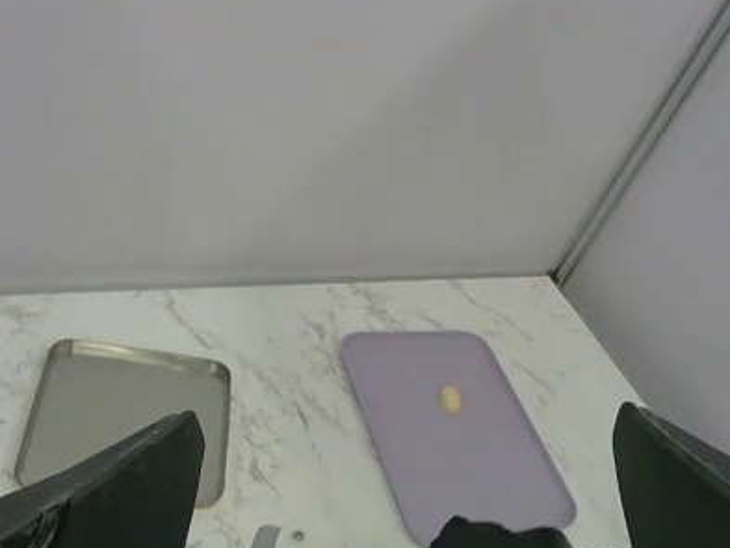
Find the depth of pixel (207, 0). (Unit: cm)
Around 70.2 centimeters.
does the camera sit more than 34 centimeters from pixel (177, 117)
yes
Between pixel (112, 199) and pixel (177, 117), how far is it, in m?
roughly 0.118 meters
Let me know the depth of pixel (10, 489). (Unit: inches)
Around 25.4 inches.
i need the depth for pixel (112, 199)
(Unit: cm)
Estimated at 80.7 centimeters.
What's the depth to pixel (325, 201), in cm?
About 92.4 centimeters.
